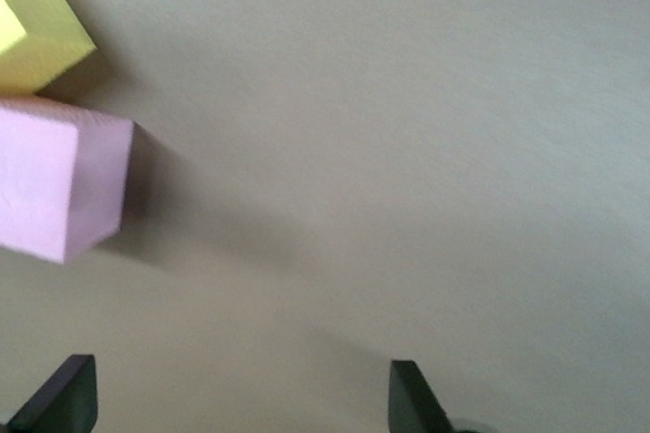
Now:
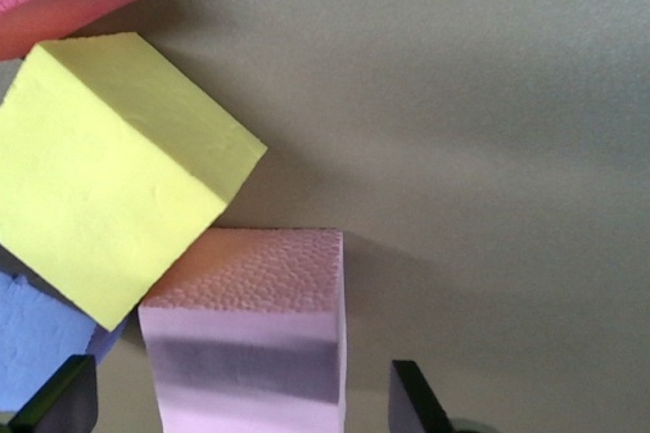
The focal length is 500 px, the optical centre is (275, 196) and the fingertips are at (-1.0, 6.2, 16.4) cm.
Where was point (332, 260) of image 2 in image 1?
[107, 122]
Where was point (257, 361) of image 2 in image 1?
[22, 157]
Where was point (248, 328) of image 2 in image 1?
[21, 127]
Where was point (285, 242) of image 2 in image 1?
[87, 111]
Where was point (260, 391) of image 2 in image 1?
[20, 181]
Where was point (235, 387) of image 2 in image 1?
[4, 174]
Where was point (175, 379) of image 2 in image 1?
out of view
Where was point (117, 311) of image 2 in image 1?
out of view
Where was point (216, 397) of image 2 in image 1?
out of view
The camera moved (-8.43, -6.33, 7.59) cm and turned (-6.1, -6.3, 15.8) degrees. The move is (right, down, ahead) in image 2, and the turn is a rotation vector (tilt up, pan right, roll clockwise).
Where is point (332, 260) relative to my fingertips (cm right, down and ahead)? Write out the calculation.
Match in image 1: (107, 122)
Lens distortion: small
Corrected for the turn = (107, 122) rotated by (6.1, 6.3, -15.8) degrees = (143, 111)
Shift in x = 143 - 332 = -189 px
Pixels from centre = 143 - 275 = -132 px
Depth = (focal length * move right - pixels from centre * move ahead) / shift = (500 * (-8.43) - (-132) * 7.59) / (-189) = (-4215 - (-1001.88)) / (-189) = -3213.12 / (-189) = 17.0 cm
Right of the camera = (x - centre x) * depth / focal length = (332 - 275) * 17.0 / 500 = 1.9 cm
Down from the camera = (y - centre y) * depth / focal length = (260 - 196) * 17.0 / 500 = 2.2 cm
Offset = (right, down, depth) - fingertips = (1.9, 2.2, 17.0) - (-1.0, 6.2, 16.4) = (2.9, -4.0, 0.6) cm
Between the fingers? no
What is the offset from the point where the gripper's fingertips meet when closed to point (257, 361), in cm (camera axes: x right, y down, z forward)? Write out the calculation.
Match in image 1: (22, 157)
Lens distortion: small
Corrected for the turn = (22, 157) rotated by (6.1, 6.3, -15.8) degrees = (78, 167)
Shift in y = 167 - 361 = -194 px
Pixels from centre = 167 - 196 = -29 px
Depth = (focal length * move down - pixels from centre * move ahead) / shift = (500 * (-6.33) - (-29) * 7.59) / (-194) = (-3165 - (-220.11)) / (-194) = -2944.89 / (-194) = 15.2 cm
Right of the camera = (x - centre x) * depth / focal length = (257 - 275) * 15.2 / 500 = -0.5 cm
Down from the camera = (y - centre y) * depth / focal length = (361 - 196) * 15.2 / 500 = 5.0 cm
Offset = (right, down, depth) - fingertips = (-0.5, 5.0, 15.2) - (-1.0, 6.2, 16.4) = (0.5, -1.2, -1.2) cm
Between the fingers? maybe
